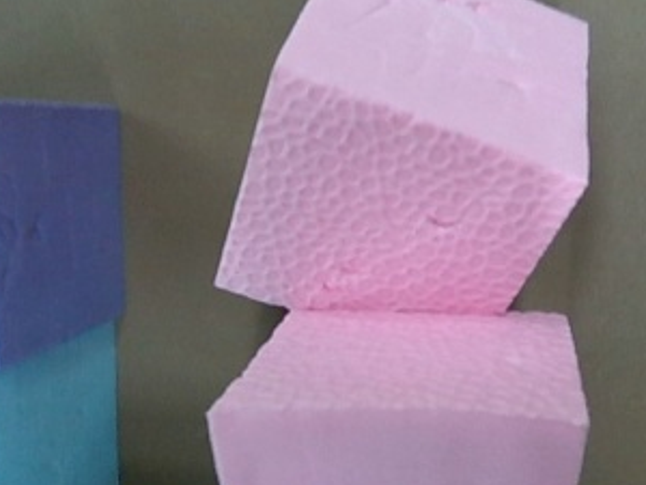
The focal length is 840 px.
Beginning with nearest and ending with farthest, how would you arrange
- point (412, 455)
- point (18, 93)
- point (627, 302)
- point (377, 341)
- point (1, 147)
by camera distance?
1. point (412, 455)
2. point (377, 341)
3. point (1, 147)
4. point (627, 302)
5. point (18, 93)

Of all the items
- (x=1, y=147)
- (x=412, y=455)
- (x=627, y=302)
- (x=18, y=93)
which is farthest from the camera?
(x=18, y=93)

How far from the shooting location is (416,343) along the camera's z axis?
15.5cm

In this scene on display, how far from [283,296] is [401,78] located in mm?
53

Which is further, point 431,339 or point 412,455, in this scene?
point 431,339

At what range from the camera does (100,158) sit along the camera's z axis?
0.238 meters

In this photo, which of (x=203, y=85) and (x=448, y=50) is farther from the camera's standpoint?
(x=203, y=85)

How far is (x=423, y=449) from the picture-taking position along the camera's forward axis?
12.9 centimetres

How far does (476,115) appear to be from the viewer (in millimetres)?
147

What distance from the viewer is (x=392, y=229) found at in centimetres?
15.8

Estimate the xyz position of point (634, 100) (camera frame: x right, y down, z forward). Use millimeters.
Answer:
(83, -38, 214)

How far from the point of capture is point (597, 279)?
8.75 inches

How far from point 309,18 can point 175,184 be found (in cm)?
10.4

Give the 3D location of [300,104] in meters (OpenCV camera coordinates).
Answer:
(-0.003, -0.023, 0.144)

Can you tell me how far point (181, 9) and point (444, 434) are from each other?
156 mm

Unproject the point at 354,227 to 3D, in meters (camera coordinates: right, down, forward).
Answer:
(0.006, -0.003, 0.159)

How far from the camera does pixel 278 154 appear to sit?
15.1 cm

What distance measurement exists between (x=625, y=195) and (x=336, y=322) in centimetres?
9.8

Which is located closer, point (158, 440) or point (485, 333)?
point (485, 333)

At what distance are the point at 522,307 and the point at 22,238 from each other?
12.7 centimetres

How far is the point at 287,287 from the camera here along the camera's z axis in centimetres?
17.2

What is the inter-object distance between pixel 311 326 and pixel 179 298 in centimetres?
9.4

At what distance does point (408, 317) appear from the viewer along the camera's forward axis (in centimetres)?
16.9
